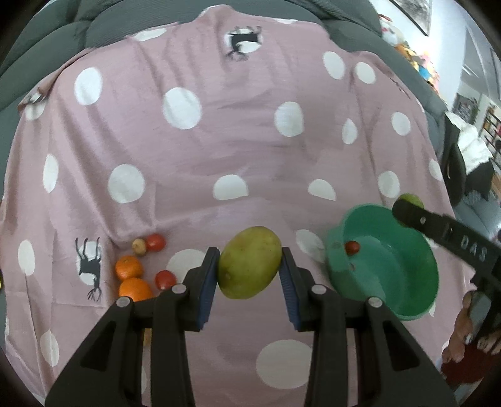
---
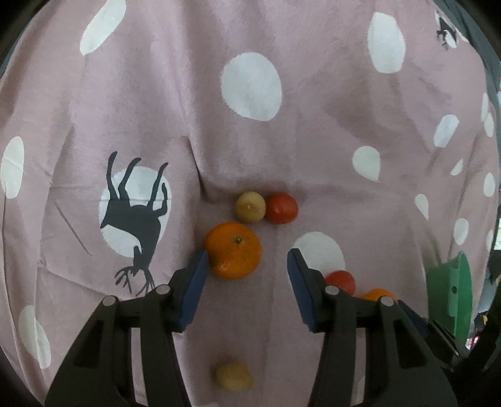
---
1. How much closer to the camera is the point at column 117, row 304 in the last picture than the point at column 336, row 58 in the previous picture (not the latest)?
23.0 cm.
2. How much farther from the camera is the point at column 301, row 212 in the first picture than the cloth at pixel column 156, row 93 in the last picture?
20.7 cm.
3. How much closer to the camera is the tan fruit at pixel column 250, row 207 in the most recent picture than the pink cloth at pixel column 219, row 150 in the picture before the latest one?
17.2 cm.
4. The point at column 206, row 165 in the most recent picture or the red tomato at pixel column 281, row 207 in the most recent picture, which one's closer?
The point at column 206, row 165 in the most recent picture.
